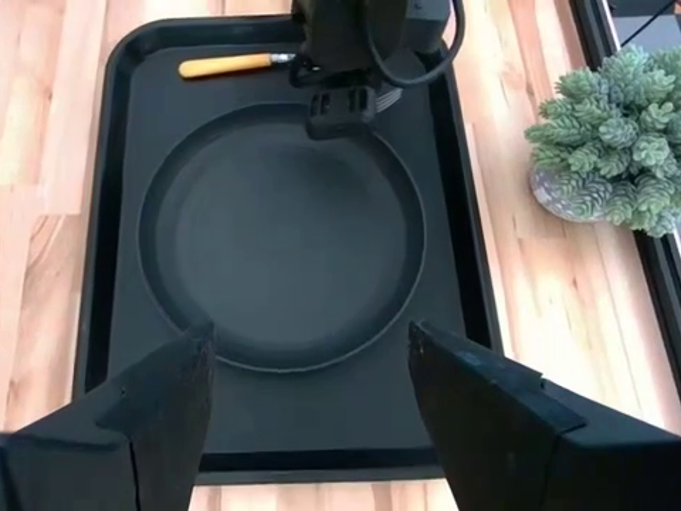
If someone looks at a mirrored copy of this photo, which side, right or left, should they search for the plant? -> left
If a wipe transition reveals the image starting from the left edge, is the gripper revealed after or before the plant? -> before
